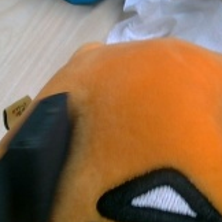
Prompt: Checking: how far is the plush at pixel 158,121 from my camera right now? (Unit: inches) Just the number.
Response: 3.5

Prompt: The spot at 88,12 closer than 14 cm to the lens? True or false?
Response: False.

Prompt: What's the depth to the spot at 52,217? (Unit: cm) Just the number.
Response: 7.8

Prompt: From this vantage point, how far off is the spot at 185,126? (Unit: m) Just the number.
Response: 0.087

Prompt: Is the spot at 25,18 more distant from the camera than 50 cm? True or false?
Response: False.

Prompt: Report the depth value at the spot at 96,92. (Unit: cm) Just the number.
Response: 9.9

